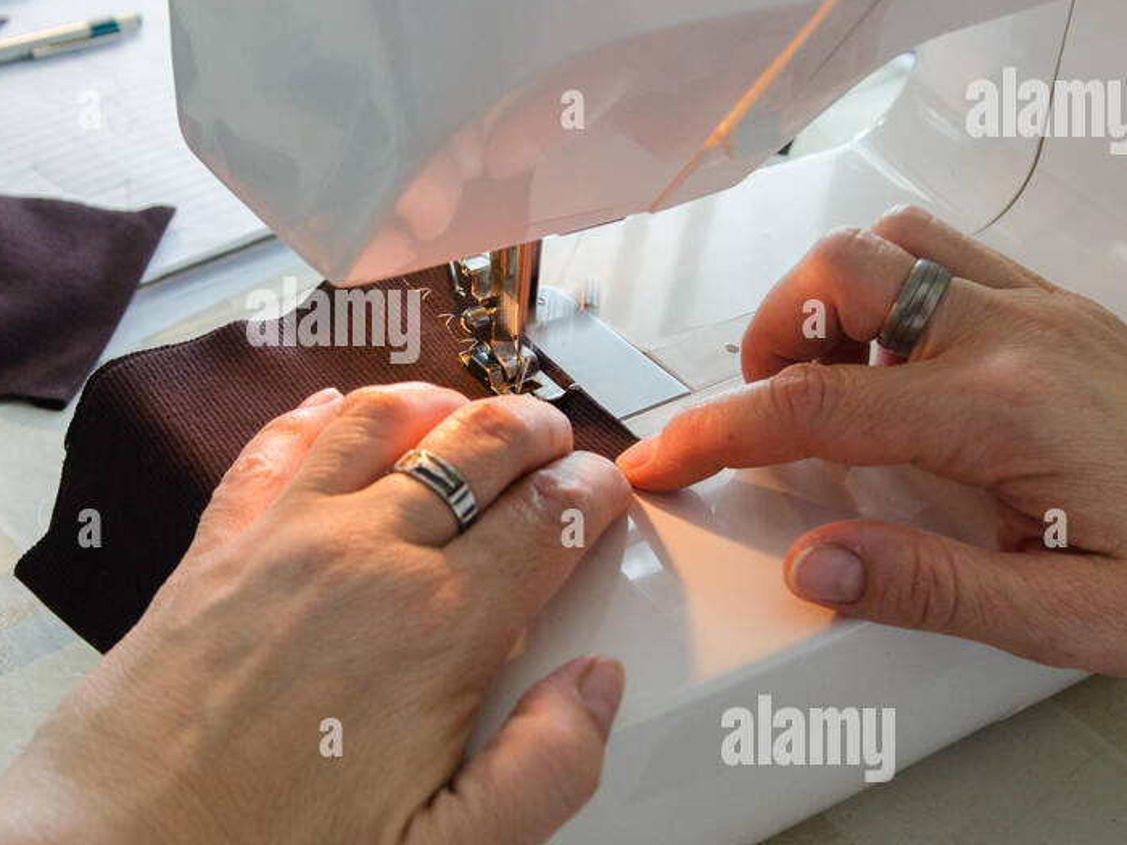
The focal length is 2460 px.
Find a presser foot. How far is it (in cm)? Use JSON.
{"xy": [501, 321], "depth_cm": 66.5}
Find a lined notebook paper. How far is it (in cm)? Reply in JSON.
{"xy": [10, 103], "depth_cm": 94.7}
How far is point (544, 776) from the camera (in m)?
0.57
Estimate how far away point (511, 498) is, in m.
0.61
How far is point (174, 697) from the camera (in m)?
0.58
